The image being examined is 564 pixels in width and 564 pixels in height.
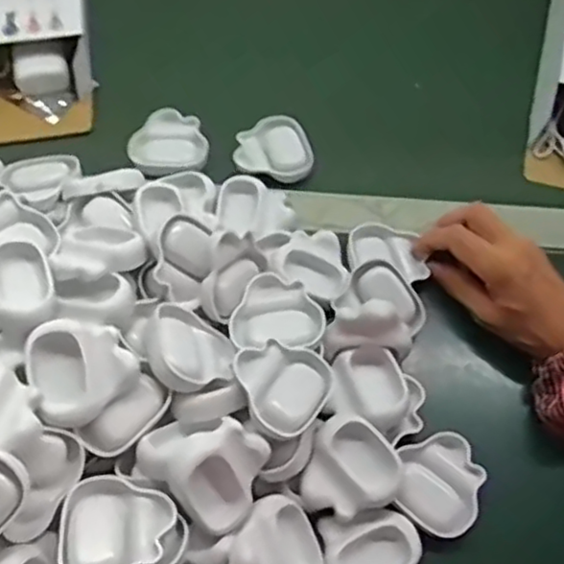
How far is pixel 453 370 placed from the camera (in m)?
0.67

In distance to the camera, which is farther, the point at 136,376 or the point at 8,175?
the point at 8,175

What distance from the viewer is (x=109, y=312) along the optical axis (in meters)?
0.42

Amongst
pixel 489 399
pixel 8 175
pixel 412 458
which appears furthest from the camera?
pixel 489 399

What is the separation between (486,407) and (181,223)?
0.37 metres

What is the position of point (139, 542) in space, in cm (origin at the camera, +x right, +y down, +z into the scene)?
(-8.0, 14.6, 37.4)

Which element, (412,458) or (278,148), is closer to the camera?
(412,458)

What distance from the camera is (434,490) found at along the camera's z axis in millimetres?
432

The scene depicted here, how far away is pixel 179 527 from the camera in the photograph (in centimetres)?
38.7

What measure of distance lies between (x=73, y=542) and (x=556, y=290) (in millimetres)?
344

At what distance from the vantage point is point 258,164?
0.57m

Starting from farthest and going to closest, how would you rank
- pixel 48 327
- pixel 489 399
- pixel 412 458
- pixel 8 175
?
pixel 489 399
pixel 8 175
pixel 412 458
pixel 48 327

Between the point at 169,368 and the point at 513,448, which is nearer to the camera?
the point at 169,368

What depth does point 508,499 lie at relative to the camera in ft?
2.25

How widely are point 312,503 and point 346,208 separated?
9.56 inches

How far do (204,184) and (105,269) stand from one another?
0.472ft

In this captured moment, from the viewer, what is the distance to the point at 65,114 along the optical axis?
0.60 meters

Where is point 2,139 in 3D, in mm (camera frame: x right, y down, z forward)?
(-245, -125, 594)

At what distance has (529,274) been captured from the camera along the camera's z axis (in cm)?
45.8

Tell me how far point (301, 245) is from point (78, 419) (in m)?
0.21

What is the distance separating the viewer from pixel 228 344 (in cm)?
45.8

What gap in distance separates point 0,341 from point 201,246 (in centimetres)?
14.4

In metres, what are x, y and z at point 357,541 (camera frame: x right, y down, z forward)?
(0.048, 0.165, 0.422)
